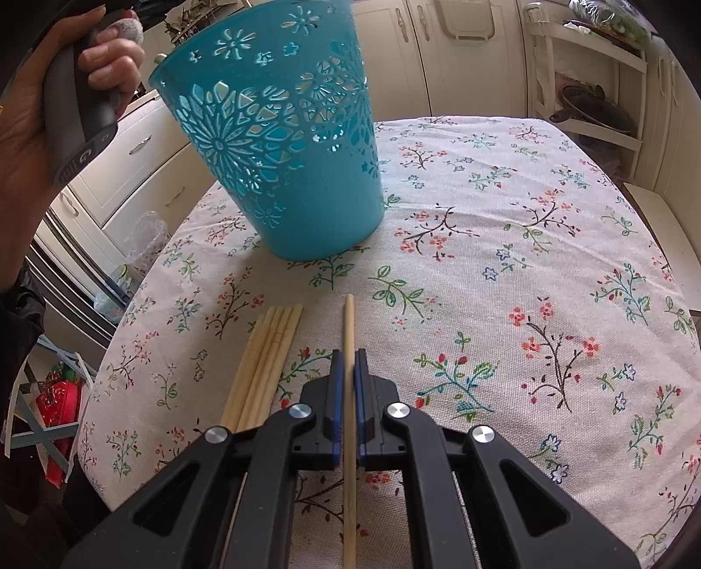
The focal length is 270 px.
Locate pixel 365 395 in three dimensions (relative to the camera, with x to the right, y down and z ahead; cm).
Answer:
(0.5, 3.5, 8.8)

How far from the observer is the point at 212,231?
0.256 metres

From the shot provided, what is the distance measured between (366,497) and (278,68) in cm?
18.6

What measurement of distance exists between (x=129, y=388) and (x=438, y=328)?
236mm

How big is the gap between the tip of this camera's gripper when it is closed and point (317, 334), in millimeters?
30

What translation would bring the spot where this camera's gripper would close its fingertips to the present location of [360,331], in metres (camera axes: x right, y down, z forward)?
(0.004, -0.016, 0.012)

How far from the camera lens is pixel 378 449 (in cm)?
6.7

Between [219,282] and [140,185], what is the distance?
1148 mm

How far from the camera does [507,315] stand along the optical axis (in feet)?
0.399

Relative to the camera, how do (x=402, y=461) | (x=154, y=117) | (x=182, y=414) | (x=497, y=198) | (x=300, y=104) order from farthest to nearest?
(x=154, y=117)
(x=497, y=198)
(x=182, y=414)
(x=300, y=104)
(x=402, y=461)

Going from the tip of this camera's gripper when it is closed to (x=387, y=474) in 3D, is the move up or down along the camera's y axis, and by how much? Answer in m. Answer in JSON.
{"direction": "down", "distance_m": 0.039}

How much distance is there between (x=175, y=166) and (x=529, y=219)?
4.585ft

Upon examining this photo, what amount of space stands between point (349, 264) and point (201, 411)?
0.133 metres

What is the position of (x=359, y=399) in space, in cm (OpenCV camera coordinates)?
(0.3, 3.7, 8.7)

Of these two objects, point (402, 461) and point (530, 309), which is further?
point (530, 309)

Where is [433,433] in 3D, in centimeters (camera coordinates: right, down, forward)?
(2.4, 4.1, 6.7)

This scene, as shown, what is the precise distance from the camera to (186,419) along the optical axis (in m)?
0.130

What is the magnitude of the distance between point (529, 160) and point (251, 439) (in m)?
0.295

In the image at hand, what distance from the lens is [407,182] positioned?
0.215m

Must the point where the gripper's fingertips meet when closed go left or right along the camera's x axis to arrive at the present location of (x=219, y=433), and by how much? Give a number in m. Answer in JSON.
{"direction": "left", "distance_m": 0.040}

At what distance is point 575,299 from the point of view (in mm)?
111

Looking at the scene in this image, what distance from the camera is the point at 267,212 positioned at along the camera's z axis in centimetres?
15.2

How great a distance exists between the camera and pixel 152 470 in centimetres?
10.8

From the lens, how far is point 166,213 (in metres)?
1.004

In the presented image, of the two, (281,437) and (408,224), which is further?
(408,224)

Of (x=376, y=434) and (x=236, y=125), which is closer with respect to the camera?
(x=376, y=434)

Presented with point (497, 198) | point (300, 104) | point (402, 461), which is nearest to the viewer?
point (402, 461)
